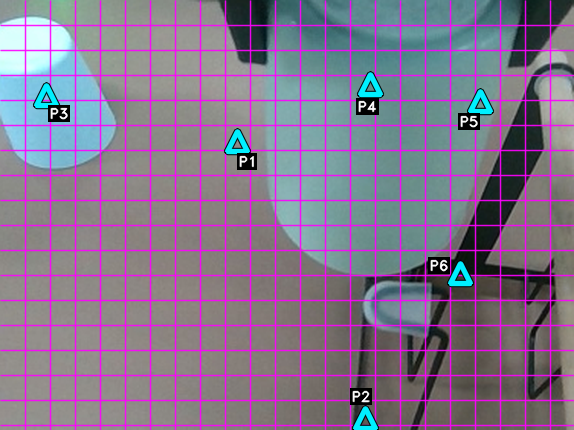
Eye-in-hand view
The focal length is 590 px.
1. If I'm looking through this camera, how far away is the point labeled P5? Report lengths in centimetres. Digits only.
13.9
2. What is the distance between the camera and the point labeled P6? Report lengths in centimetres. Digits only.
39.1
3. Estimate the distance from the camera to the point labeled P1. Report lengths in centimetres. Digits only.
46.5
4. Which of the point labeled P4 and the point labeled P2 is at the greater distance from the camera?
point labeled P2
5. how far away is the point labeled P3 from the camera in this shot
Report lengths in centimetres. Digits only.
40.8
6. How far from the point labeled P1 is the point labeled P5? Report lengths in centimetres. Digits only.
33.7
